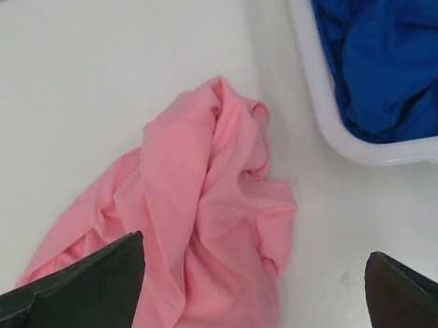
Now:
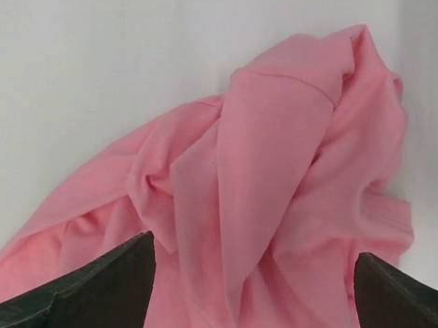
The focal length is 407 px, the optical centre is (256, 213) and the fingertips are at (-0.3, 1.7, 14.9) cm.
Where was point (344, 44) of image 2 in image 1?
[207, 90]
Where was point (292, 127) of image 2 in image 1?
[186, 151]
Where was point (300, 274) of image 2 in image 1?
[223, 249]
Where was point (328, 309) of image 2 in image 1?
[248, 268]
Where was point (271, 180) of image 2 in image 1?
[180, 189]
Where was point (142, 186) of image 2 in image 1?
[99, 217]
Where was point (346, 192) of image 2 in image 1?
[232, 183]
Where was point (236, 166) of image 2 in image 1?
[156, 187]
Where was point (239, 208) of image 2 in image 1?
[163, 212]
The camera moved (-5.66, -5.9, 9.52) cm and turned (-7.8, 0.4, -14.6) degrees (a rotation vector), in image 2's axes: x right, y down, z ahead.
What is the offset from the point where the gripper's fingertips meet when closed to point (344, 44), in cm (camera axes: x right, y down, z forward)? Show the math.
In image 1: (207, 90)
Lens distortion: small
Without the rotation = (207, 90) rotated by (7.8, -0.4, 14.6) degrees = (243, 18)
Shift in x = 243 − 344 = -101 px
Pixels from centre = 243 − 256 = -13 px
Depth = (focal length × move right − pixels from centre × move ahead) ÷ shift = (407 × (-5.66) − (-13) × 9.52) ÷ (-101) = (-2303.62 − (-123.76)) ÷ (-101) = -2179.86 ÷ (-101) = 21.6 cm
Right of the camera = (x − centre x) × depth ÷ focal length = (344 − 256) × 21.6 ÷ 407 = 4.7 cm
Down from the camera = (y − centre y) × depth ÷ focal length = (44 − 213) × 21.6 ÷ 407 = -9.0 cm
Offset = (right, down, depth) − fingertips = (4.7, -9.0, 21.6) − (-0.3, 1.7, 14.9) = (5.0, -10.7, 6.7) cm
If I closed now, would that point be between the fingertips? no
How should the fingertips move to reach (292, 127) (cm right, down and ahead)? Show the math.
In image 1: (186, 151)
Lens distortion: small
Without the rotation = (186, 151) rotated by (7.8, -0.4, 14.6) degrees = (206, 76)
Shift in x = 206 − 292 = -86 px
Pixels from centre = 206 − 256 = -50 px
Depth = (focal length × move right − pixels from centre × move ahead) ÷ shift = (407 × (-5.66) − (-50) × 9.52) ÷ (-86) = (-2303.62 − (-476)) ÷ (-86) = -1827.62 ÷ (-86) = 21.3 cm
Right of the camera = (x − centre x) × depth ÷ focal length = (292 − 256) × 21.3 ÷ 407 = 1.9 cm
Down from the camera = (y − centre y) × depth ÷ focal length = (127 − 213) × 21.3 ÷ 407 = -4.5 cm
Offset = (right, down, depth) − fingertips = (1.9, -4.5, 21.3) − (-0.3, 1.7, 14.9) = (2.2, -6.2, 6.4) cm
If I closed now, would that point be between the fingertips? no
